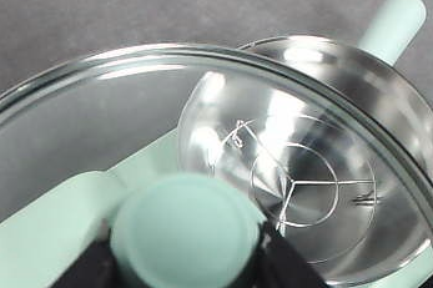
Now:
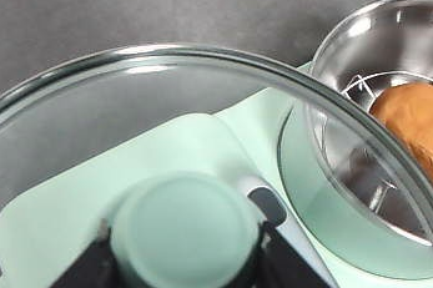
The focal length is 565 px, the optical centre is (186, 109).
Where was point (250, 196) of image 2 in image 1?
hidden
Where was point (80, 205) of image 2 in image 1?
out of view
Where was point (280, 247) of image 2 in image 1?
on the gripper
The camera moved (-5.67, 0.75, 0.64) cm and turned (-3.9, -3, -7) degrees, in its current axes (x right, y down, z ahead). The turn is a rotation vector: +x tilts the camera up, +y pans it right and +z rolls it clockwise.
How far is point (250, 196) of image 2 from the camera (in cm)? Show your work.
Match in image 1: hidden, so can't triangulate
Depth by eye: about 31.2 cm
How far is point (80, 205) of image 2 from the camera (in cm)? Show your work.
Match in image 1: out of view, so can't triangulate
Depth by eye: about 34.5 cm
